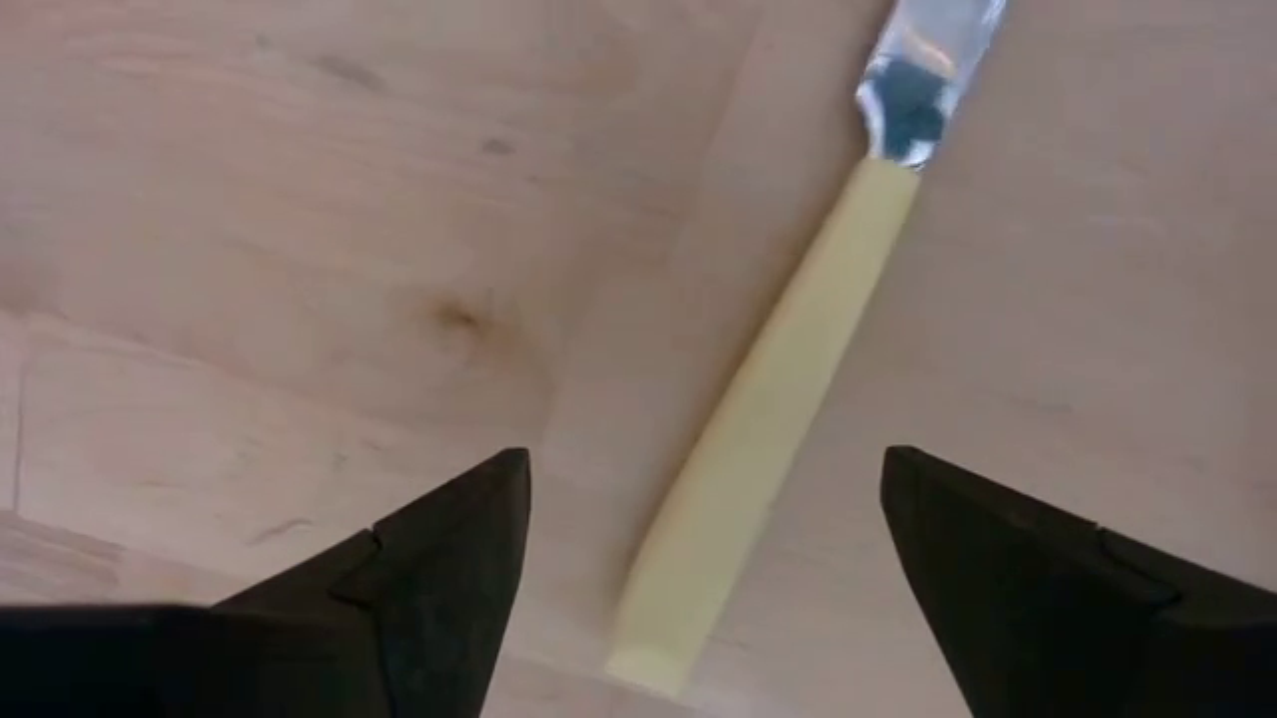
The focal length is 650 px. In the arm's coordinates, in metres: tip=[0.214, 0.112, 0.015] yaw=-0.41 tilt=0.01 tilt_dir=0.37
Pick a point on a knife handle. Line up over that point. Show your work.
Knife handle: pixel (711, 519)
Spot straight below the gripper: (692, 412)
Error right in the picture ≈ 0.004 m
Error up in the picture ≈ -0.025 m
Picture right, in the arm's axes = (cos(yaw), sin(yaw)) = (cos(-0.41), sin(-0.41)) = (0.917, -0.399)
Picture up, in the arm's axes = (-sin(yaw), cos(yaw)) = (0.399, 0.917)
Move = error right × picture right + error up × picture up = 0.004 × (0.917, -0.399) + (-0.025) × (0.399, 0.917) = (-0.006, -0.025) m
Target = tip + move = (0.214, 0.112) + (-0.006, -0.025) = (0.208, 0.087) m
Length of the move = √((-0.006)² + (-0.025)²) = 0.026 m
Lined up already (within 0.02 m)? 0.026 ≥ 0.02, so no
